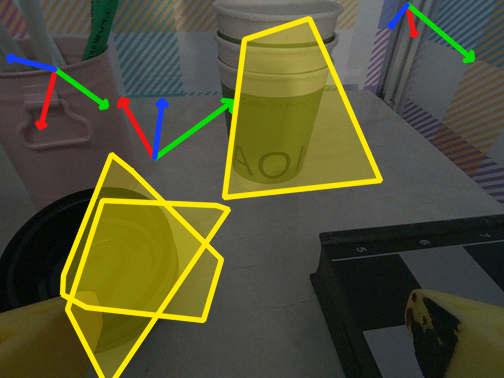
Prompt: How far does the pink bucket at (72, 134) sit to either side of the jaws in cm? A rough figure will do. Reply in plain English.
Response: Roughly 12 cm to the left.

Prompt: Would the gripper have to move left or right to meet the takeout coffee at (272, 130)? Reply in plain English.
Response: Right, as far as I can tell.

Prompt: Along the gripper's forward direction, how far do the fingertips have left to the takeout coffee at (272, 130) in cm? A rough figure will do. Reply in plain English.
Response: Still 16 cm.

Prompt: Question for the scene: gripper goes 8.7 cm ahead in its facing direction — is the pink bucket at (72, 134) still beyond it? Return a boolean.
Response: True

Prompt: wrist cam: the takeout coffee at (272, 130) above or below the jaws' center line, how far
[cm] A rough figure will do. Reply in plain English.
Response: You need 1 cm up.

